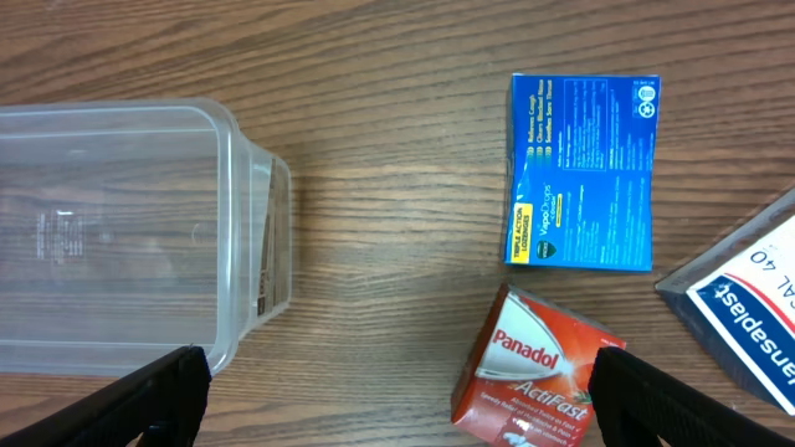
**From the wrist camera view, is the blue box located at (584, 117) on the gripper's left side?
A. Yes B. No**
B

**gripper cam: up or down to line up with the blue box located at (584, 117)?
A. up B. down**
A

**What's the lateral misalignment of the container located at (144, 196) relative to the jaws?
A. right 19 centimeters B. left 19 centimeters**
B

**how far ahead of the gripper tips is the container located at (144, 196) along its axis
A. 34 centimeters B. 21 centimeters**
B

**Range to the blue box located at (584, 117)?
A. 38 centimeters B. 23 centimeters**
B

